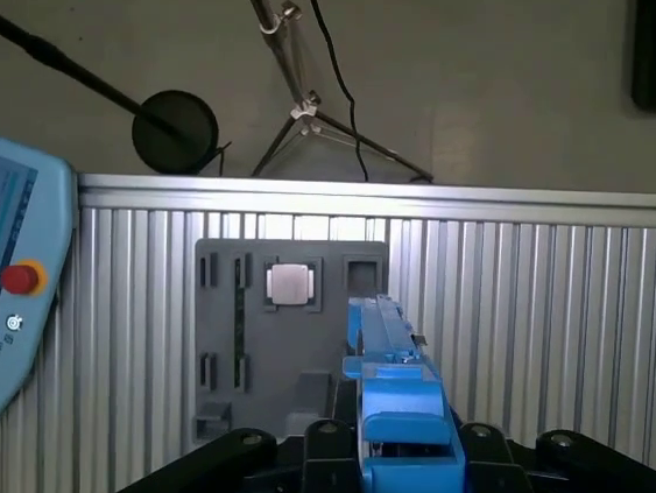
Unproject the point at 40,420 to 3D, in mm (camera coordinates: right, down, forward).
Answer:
(-316, 191, 510)

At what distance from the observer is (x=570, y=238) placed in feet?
1.628

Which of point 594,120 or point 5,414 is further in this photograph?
point 594,120

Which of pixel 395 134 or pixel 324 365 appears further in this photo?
pixel 395 134

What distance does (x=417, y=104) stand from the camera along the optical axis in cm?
129.8

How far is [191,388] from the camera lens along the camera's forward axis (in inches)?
19.81

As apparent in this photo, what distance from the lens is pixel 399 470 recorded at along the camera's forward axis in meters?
0.098

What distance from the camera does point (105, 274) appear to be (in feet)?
1.658

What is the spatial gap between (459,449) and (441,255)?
408 mm

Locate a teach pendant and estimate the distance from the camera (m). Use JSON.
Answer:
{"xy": [9, 294], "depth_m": 0.471}

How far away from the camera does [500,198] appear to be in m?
0.494

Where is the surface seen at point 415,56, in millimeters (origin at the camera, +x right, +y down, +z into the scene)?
(247, -536, 1298)

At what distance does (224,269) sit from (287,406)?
0.161 metres

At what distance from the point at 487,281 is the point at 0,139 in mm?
521

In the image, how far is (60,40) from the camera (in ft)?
4.318

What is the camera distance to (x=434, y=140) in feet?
4.255

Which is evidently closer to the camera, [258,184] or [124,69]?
[258,184]

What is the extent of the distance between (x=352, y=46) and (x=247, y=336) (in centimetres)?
105.4
